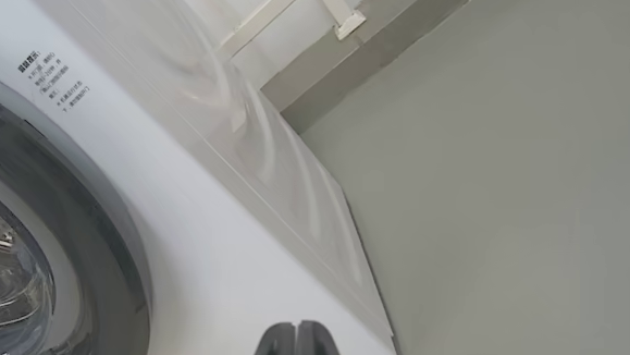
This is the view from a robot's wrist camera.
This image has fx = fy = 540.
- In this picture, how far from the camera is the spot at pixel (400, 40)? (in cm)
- Roughly 121 cm.
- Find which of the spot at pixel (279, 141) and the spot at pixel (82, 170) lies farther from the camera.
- The spot at pixel (279, 141).
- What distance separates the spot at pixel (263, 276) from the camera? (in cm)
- Roughly 51 cm.
